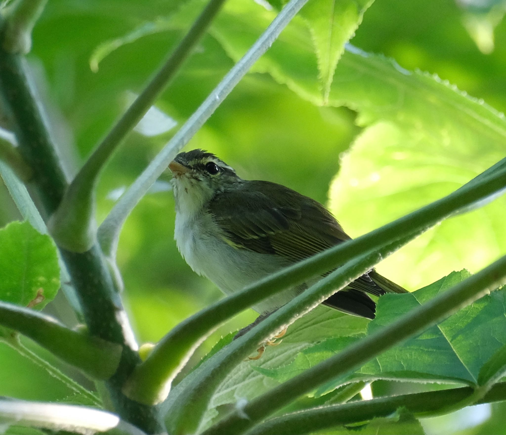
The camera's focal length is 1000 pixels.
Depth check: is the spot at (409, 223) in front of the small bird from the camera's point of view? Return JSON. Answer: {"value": true}
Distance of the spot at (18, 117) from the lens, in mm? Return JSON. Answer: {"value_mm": 179}
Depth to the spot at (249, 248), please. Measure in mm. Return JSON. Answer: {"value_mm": 355}
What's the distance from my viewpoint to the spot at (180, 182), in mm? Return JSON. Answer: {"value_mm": 392}
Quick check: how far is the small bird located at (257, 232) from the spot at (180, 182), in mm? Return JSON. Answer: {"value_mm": 47}
